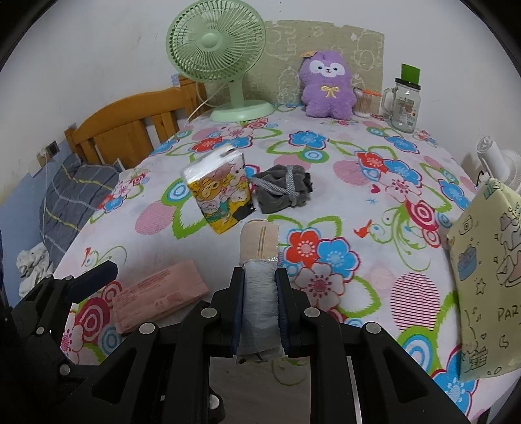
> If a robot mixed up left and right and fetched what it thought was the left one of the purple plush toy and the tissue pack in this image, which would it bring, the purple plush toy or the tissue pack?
The purple plush toy.
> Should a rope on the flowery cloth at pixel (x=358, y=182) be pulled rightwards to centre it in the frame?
No.
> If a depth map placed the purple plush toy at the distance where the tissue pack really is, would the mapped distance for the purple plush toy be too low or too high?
Too low.
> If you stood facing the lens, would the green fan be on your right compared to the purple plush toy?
Yes.
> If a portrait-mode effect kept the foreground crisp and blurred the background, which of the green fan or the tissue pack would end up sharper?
The tissue pack.
